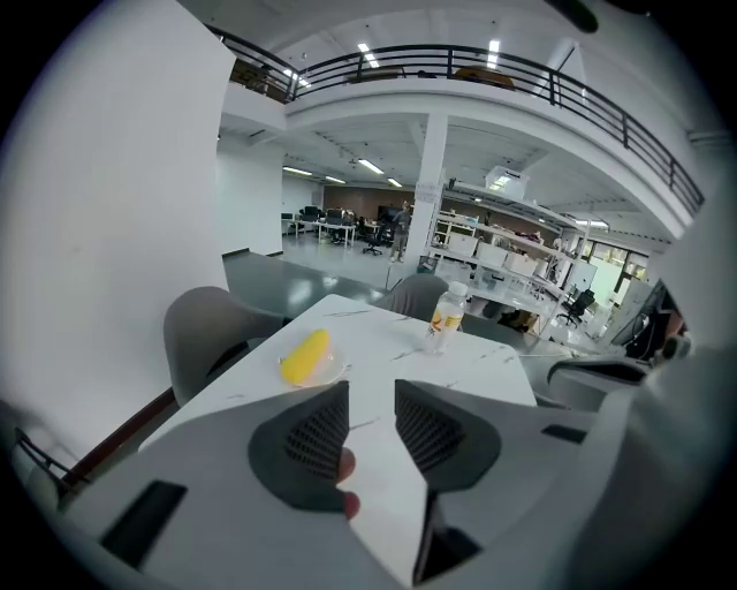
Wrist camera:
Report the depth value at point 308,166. Its depth is about 446.6 centimeters.
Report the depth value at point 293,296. Its depth is about 231.3 centimeters.
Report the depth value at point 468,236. Its depth is about 188.2 centimeters.
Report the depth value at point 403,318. Its depth is about 57.8 centimeters.
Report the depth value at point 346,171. Its depth is about 478.4 centimeters.
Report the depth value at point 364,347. Its depth is about 44.0 centimeters.
